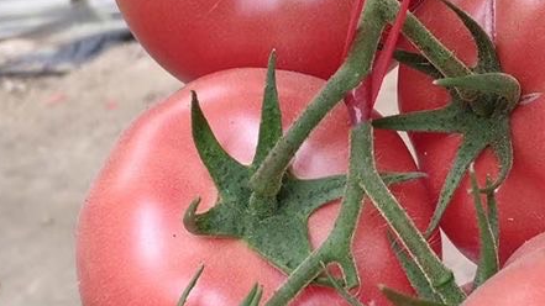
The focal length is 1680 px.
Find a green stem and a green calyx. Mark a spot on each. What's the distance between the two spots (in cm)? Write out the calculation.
Green stem: pixel (340, 77), depth ~ 34.0 cm
Green calyx: pixel (252, 207), depth ~ 34.7 cm
Offset in the image plane ~ 3.2 cm
Depth offset = 34.7 - 34.0 = 0.7 cm
Distance = sqrt(offset in the image plane**2 + depth offset**2) = sqrt(3.2**2 + 0.7**2) = 3.3 cm
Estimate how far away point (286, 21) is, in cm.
38.3
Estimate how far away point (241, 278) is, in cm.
34.4
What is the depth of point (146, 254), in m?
0.351
